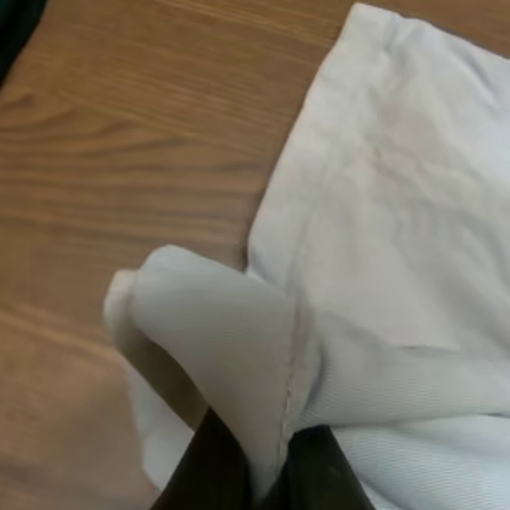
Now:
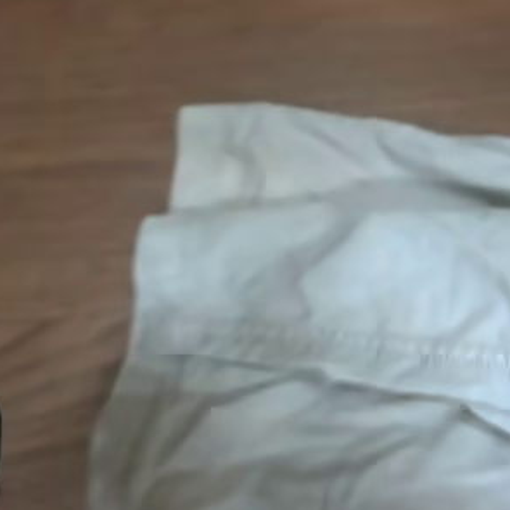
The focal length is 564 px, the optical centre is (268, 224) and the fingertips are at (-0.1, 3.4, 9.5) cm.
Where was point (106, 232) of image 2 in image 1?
[253, 86]
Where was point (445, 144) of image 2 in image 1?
out of view
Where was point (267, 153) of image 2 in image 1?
[421, 58]
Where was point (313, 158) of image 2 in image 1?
[459, 76]
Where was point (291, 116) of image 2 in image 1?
[447, 38]
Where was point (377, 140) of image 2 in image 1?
out of view
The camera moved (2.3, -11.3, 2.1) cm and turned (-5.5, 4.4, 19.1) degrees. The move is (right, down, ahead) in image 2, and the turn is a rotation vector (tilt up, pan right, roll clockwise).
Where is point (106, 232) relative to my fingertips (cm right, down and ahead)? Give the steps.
Match in image 1: (253, 86)
Lens distortion: small
Corrected for the turn = (253, 86) rotated by (5.5, -4.4, -19.1) degrees = (154, 47)
Shift in y = 47 - 232 = -185 px
Pixels from centre = 47 - 224 = -177 px
Depth = (focal length * move down - pixels from centre * move ahead) / shift = (564 * (-11.3) - (-177) * 2.1) / (-185) = (-6373.2 - (-371.7)) / (-185) = -6001.5 / (-185) = 32.4 cm
Right of the camera = (x - centre x) * depth / focal length = (106 - 268) * 32.4 / 564 = -9.3 cm
Down from the camera = (y - centre y) * depth / focal length = (232 - 224) * 32.4 / 564 = 0.5 cm
Offset = (right, down, depth) - fingertips = (-9.3, 0.5, 32.4) - (-0.1, 3.4, 9.5) = (-9.2, -2.9, 22.9) cm
Between the fingers? no
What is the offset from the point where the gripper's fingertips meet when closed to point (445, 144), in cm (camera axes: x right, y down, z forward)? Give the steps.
Match in image 1: out of view, so can't triangulate
Depth by eye: about 31.3 cm
Right of the camera = (x - centre x) * depth / focal length = (445 - 268) * 31.3 / 564 = 9.8 cm
Down from the camera = (y - centre y) * depth / focal length = (144 - 224) * 31.3 / 564 = -4.4 cm
Offset = (right, down, depth) - fingertips = (9.8, -4.4, 31.3) - (-0.1, 3.4, 9.5) = (9.9, -7.8, 21.8) cm
Between the fingers? no
